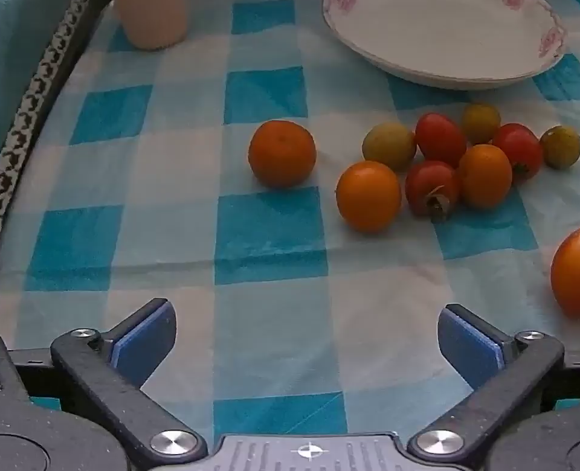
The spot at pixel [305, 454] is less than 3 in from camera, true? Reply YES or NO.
YES
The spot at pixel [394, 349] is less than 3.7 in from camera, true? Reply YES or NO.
NO
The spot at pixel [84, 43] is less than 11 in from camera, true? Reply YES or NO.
NO
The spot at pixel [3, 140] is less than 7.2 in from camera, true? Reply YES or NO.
NO
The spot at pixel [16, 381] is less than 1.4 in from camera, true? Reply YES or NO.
NO
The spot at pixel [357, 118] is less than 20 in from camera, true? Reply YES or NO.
YES
